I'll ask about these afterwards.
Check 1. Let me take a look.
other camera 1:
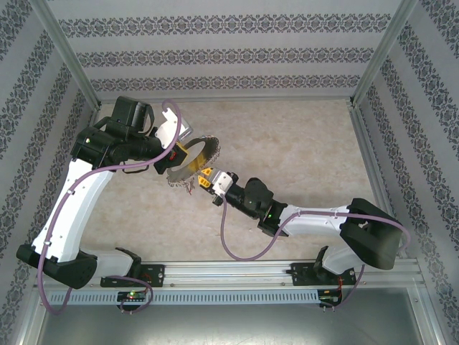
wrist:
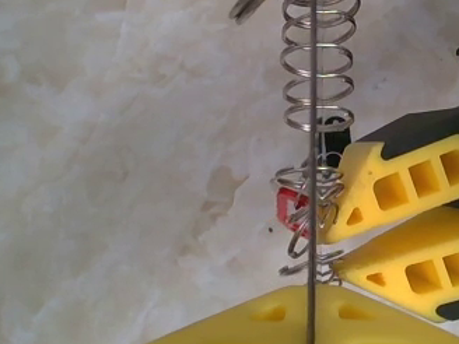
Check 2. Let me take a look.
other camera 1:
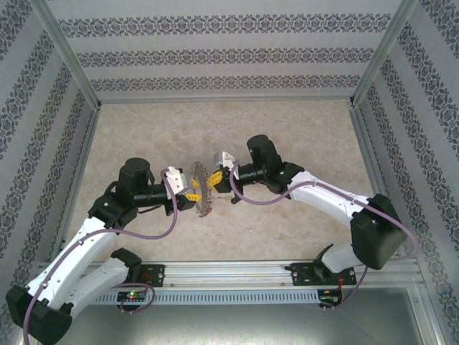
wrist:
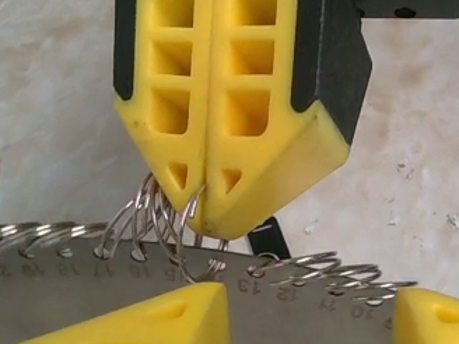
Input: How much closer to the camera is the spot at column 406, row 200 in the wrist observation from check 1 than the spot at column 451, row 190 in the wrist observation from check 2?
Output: 18.3 centimetres
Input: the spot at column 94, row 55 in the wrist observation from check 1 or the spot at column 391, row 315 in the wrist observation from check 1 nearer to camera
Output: The spot at column 391, row 315 in the wrist observation from check 1
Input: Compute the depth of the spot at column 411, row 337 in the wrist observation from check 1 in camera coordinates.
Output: ~7.2 centimetres
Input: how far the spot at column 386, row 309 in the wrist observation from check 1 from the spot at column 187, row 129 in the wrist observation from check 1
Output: ~38.5 centimetres
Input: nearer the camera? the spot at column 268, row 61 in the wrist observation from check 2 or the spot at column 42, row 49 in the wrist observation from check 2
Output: The spot at column 268, row 61 in the wrist observation from check 2
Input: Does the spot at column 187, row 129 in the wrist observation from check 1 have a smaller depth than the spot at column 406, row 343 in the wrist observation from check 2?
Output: No
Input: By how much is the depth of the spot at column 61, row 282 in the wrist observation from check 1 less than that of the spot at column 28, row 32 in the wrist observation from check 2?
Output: 11.1 centimetres
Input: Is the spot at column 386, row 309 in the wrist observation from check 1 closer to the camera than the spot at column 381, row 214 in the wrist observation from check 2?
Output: Yes
